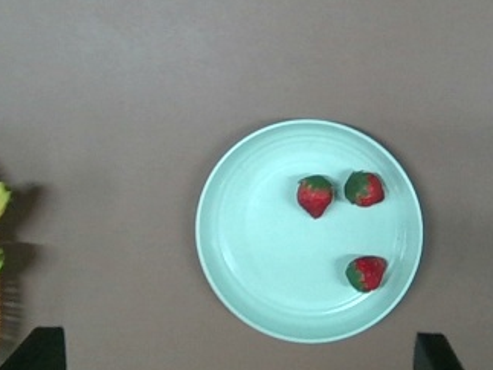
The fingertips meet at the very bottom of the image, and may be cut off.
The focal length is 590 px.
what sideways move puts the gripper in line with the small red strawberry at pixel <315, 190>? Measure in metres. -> 0.041 right
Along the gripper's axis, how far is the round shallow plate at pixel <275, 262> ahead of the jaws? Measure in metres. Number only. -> 0.373
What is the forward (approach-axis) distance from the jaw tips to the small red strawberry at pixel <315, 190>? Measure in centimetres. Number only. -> 34.4
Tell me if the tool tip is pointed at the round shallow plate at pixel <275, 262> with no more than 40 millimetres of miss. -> No
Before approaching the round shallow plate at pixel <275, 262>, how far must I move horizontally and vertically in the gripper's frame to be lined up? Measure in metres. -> 0.007 right, 0.080 down
